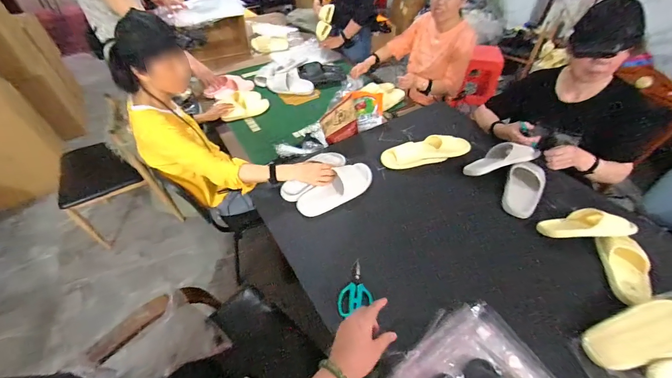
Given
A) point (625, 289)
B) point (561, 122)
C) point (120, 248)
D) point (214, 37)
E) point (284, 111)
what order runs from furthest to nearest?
point (214, 37), point (120, 248), point (284, 111), point (561, 122), point (625, 289)

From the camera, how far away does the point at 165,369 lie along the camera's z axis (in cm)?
85.3

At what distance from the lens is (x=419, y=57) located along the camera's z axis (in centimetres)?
158.2

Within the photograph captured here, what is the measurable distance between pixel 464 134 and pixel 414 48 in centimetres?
60.7

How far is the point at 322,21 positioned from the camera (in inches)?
71.69

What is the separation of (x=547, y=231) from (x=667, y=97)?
3.183 ft

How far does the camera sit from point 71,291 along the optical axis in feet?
4.789

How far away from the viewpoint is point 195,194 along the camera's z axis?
113.9 cm

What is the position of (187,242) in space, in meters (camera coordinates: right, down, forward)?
(-0.877, 0.316, 1.720)

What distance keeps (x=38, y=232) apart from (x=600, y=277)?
2.633 meters

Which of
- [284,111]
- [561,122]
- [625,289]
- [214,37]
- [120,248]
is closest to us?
[625,289]

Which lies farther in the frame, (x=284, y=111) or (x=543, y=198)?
(x=284, y=111)

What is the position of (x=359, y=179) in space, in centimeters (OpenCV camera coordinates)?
(8.1, -3.2, 99.3)

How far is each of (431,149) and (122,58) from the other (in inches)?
41.63

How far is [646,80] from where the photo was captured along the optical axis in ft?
3.983

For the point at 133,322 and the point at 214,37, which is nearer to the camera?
the point at 133,322

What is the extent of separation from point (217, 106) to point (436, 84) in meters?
1.125

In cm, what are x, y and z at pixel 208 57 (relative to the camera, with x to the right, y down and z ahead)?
(-85.2, -87.9, 194.9)

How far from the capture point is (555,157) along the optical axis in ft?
3.118

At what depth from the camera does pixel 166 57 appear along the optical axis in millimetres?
946

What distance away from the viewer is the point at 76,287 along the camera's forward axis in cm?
147.2

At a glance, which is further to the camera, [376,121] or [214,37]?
[214,37]

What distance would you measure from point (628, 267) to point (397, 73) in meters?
1.369
